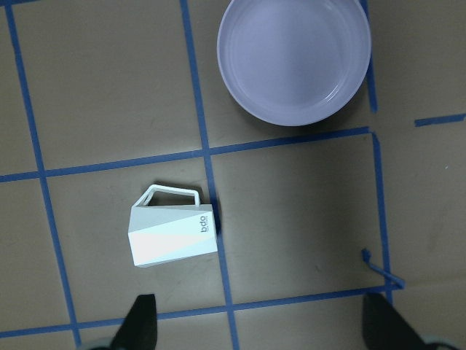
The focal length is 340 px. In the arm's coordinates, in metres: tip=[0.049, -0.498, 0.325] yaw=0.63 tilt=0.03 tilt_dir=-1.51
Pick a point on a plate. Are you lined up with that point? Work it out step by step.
Plate: pixel (293, 57)
Going straight down, the gripper lands at: (247, 187)
Gap right in the picture ≈ 0.064 m
Gap up in the picture ≈ 0.177 m
Picture right, in the arm's axes = (cos(yaw), sin(yaw)) = (cos(0.63), sin(0.63)) = (0.808, 0.589)
Picture up, in the arm's axes = (-sin(yaw), cos(yaw)) = (-0.589, 0.808)
Move = gap right * picture right + gap up * picture up = 0.064 * (0.808, 0.589) + 0.177 * (-0.589, 0.808) = (-0.053, 0.181) m
New position = tip + move = (0.049, -0.498) + (-0.053, 0.181) = (-0.004, -0.317) m
Distance to move = sqrt((-0.053)^2 + 0.181^2) = 0.189 m
Lined up (within 0.02 m)? 0.189 >= 0.02, so no
